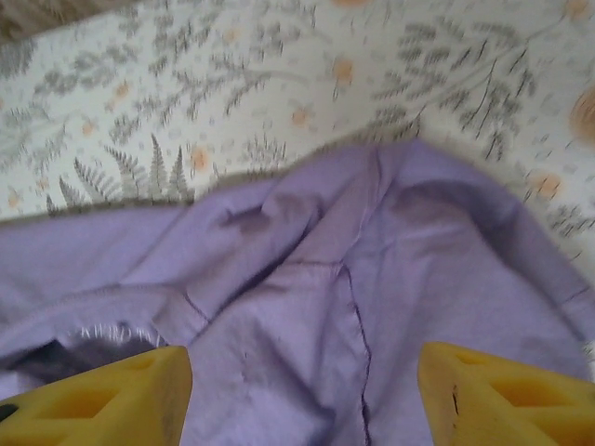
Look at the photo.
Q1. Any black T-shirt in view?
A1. no

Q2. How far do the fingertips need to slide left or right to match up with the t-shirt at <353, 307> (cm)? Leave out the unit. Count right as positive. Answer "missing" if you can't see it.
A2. 3.1

